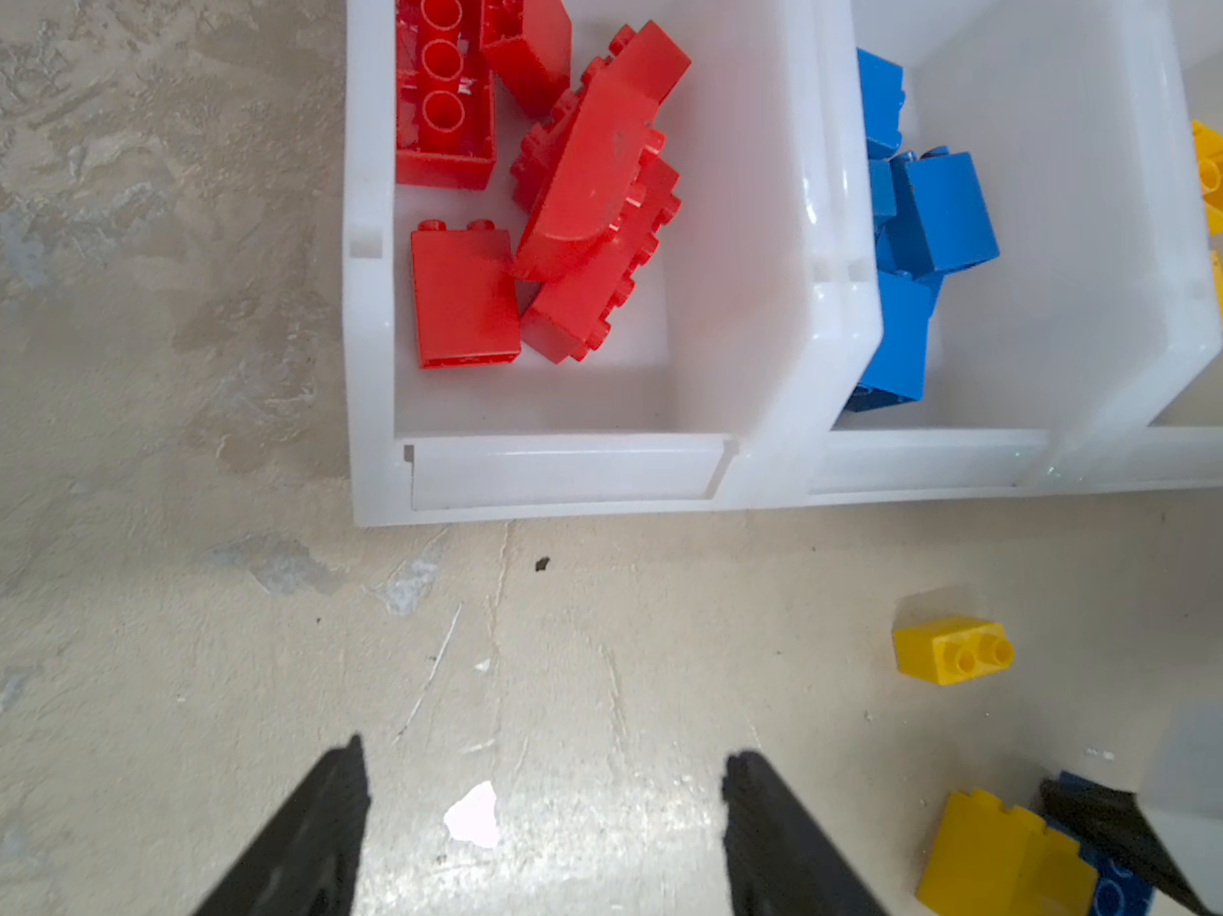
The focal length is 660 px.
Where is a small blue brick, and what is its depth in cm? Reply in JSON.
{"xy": [884, 95], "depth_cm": 23.2}
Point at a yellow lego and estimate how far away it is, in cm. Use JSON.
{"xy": [956, 649], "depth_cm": 22.6}
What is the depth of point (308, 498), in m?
0.203
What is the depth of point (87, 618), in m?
0.184
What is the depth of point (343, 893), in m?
0.095
